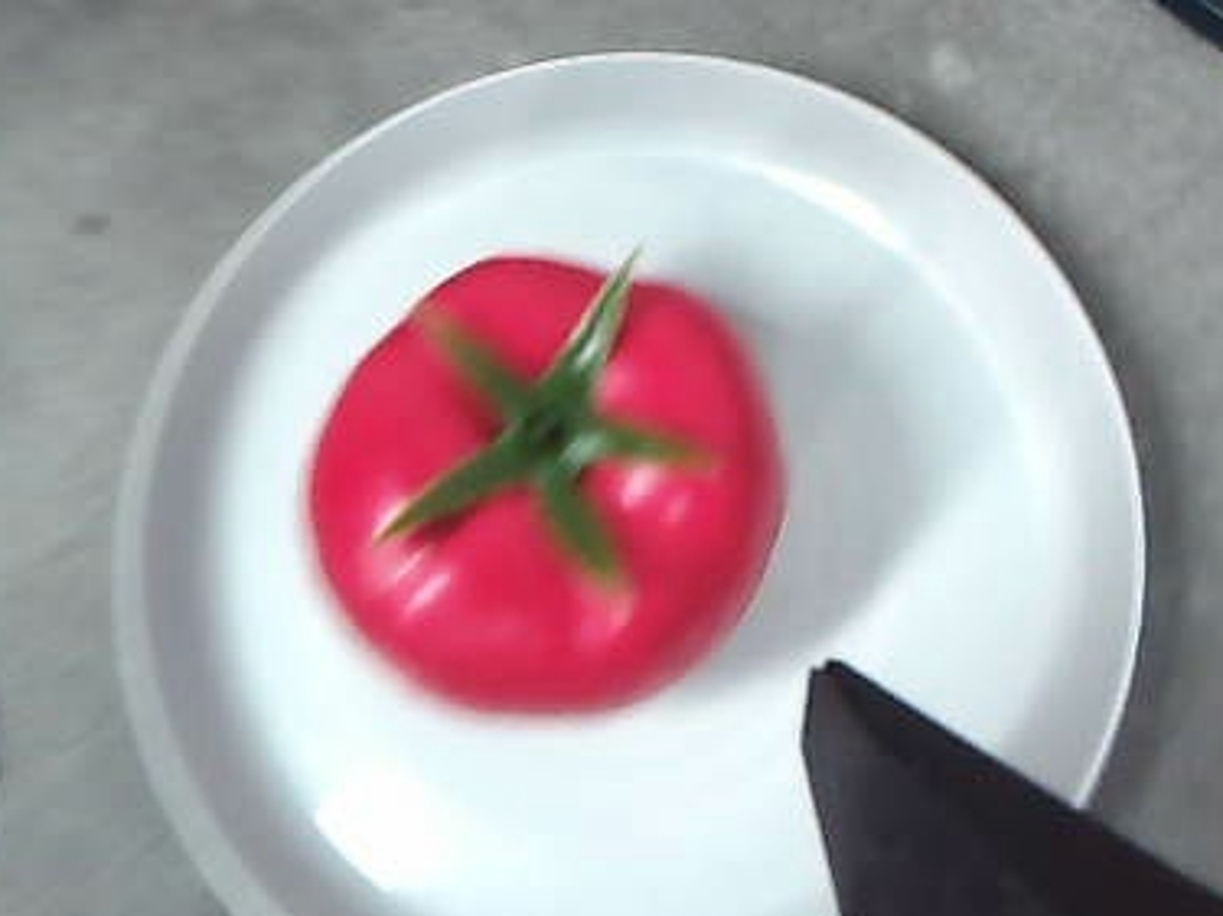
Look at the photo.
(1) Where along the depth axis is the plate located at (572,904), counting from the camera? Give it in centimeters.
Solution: approximately 26.7 cm
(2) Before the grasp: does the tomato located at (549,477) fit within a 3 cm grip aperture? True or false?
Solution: false
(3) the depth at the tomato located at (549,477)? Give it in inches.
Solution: approximately 9.2 in
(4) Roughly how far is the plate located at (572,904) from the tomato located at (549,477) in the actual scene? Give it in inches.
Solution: approximately 3.4 in
